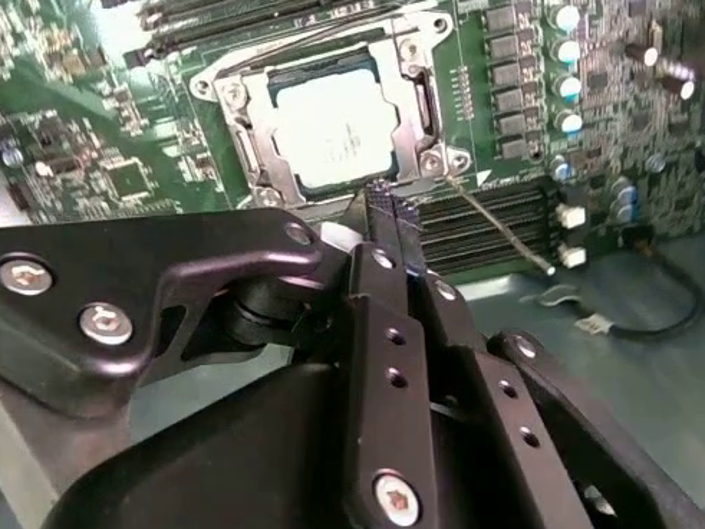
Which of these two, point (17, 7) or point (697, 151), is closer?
point (17, 7)

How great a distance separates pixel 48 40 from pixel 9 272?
17.9 cm

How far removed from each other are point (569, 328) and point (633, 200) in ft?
0.212

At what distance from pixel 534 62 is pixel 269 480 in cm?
20.2

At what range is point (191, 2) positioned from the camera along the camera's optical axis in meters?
0.201

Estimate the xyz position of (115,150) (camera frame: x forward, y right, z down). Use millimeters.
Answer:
(233, -99, -48)

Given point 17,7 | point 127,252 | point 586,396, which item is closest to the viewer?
point 127,252

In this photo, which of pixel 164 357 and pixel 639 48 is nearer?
pixel 164 357

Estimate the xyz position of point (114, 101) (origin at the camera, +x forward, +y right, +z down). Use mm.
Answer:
(223, -95, -65)

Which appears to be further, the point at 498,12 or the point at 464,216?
the point at 464,216

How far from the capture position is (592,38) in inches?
8.54

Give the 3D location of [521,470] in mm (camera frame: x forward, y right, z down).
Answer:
(75, 22, 27)

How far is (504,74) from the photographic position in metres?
0.217

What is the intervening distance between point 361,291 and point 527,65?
0.514 ft

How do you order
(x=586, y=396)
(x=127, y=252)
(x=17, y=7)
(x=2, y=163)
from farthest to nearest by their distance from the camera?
(x=2, y=163)
(x=17, y=7)
(x=586, y=396)
(x=127, y=252)

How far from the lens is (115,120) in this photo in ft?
0.743

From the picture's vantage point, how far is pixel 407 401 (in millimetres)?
79

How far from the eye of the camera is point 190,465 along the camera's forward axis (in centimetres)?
6.3

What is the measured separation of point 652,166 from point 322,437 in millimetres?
225

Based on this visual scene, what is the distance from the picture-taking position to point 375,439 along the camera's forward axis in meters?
0.069

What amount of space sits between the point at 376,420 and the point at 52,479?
1.49 inches

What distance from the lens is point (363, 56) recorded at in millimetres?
215

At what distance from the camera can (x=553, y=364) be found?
0.382 feet
